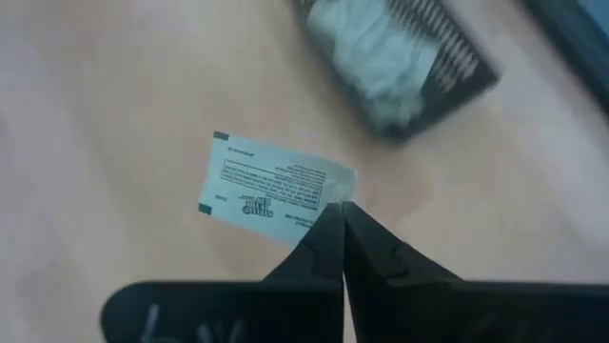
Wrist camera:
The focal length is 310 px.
Question: For my depth test, please say which of the point at (265, 193) and the point at (421, 116) is the farther object. Tell me briefly.
Answer: The point at (421, 116) sits farther back.

Question: How far from the camera would you say the point at (579, 131) is? Tell me briefly.
Answer: 30.2 centimeters.

Question: 10 centimeters: is the point at (259, 28) farther than that from the camera?
Answer: yes

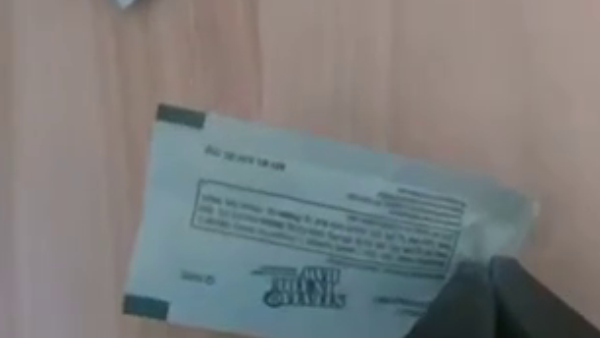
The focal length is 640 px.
Question: How far from the camera would you say the point at (16, 154) is? Tell me briefly.
Answer: 14.1 centimeters.

Question: 8 centimeters: is the point at (367, 16) farther than that from the camera?
Answer: yes

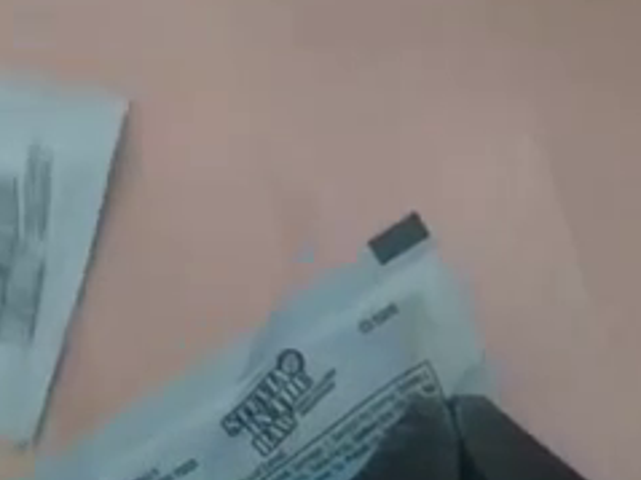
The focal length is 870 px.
Question: How far from the camera would you say the point at (476, 258) is? Tell me briefly.
Answer: 14.7 centimeters.

Question: 7 centimeters: is the point at (151, 462) farther than that from the camera?
Answer: yes

